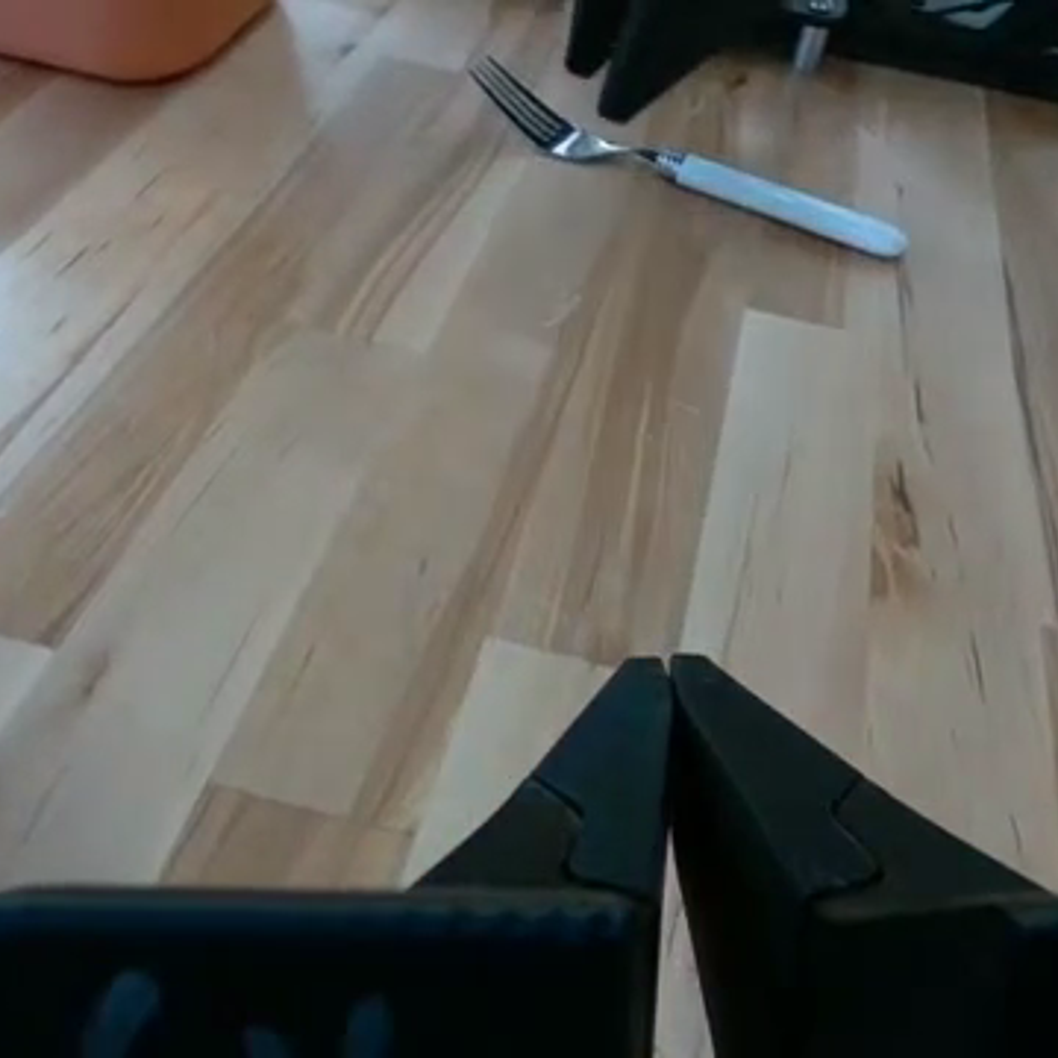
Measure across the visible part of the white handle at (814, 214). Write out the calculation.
Physical size ≈ 8.5 cm
Endpoints: (678, 166), (902, 246)
Size in pixels = √((902 − 678)² + (246 − 166)²) = 238 px
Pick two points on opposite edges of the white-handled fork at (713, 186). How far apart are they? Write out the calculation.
Physical size ≈ 16.7 cm
Endpoints: (487, 93), (886, 258)
Size in pixels = √((886 − 487)² + (258 − 93)²) = 432 px
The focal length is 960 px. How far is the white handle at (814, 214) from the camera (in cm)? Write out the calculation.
Depth = focal length × physical size / size in pixels = 960 × 8.5 / 238 = 34.3 cm
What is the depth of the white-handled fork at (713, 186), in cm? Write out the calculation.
Depth = focal length × physical size / size in pixels = 960 × 16.7 / 432 = 37.1 cm
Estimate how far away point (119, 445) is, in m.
0.244
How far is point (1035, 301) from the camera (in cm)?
32.7
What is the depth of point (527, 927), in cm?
3.4
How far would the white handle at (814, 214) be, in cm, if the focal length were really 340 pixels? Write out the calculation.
Depth = focal length × physical size / size in pixels = 340 × 8.5 / 238 = 12.1 cm
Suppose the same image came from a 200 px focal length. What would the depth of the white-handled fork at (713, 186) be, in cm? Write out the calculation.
Depth = focal length × physical size / size in pixels = 200 × 16.7 / 432 = 7.7 cm
